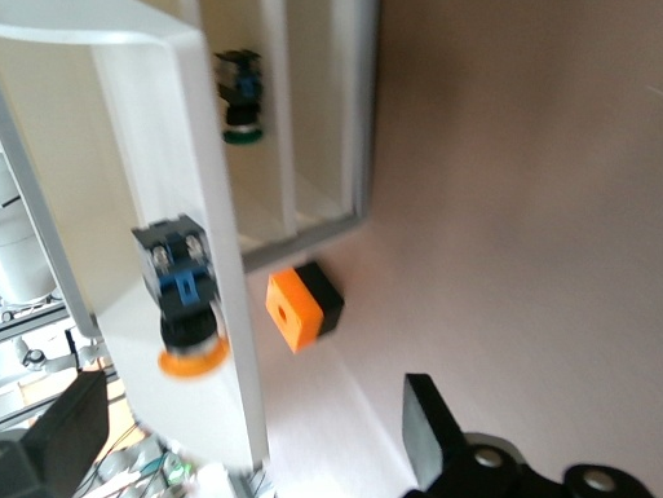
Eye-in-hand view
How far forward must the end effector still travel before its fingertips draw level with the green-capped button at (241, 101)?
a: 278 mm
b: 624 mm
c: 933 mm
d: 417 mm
a
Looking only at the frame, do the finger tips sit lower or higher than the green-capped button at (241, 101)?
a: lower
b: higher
a
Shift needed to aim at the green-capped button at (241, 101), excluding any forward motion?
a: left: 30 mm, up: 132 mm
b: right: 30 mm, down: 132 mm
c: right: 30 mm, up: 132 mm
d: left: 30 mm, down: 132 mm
a
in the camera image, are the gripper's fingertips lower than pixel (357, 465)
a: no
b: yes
a
